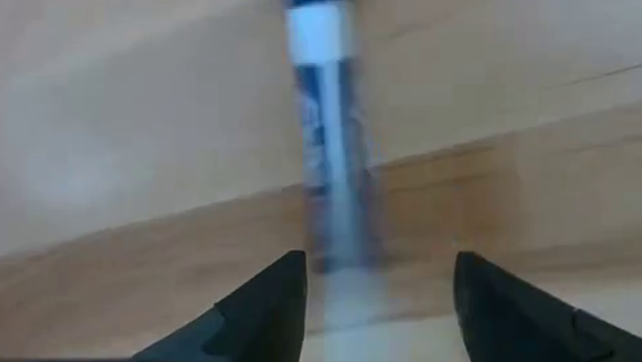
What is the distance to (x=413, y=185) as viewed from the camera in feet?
0.337

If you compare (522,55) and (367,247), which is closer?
(522,55)

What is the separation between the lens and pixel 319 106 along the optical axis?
0.330 feet

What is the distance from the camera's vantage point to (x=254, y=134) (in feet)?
0.356

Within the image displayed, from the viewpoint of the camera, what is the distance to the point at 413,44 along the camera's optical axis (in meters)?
0.094

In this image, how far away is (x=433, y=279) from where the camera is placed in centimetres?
10.9

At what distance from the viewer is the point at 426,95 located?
0.315 feet

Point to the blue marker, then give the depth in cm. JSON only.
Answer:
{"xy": [322, 156], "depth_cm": 10.5}

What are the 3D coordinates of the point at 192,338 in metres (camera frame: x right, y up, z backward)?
(-0.018, -0.023, -0.062)

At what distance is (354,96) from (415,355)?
2.83 inches

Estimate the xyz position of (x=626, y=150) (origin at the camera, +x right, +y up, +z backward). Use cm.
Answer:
(6.6, 0.7, -8.9)

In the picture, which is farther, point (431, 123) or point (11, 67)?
point (11, 67)

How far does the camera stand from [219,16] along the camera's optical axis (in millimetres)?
102

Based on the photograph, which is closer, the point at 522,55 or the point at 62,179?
the point at 522,55

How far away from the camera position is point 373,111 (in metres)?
0.100

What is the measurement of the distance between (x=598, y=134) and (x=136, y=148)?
4.40 inches

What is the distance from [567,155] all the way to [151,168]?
0.337ft

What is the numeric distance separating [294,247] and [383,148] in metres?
0.036
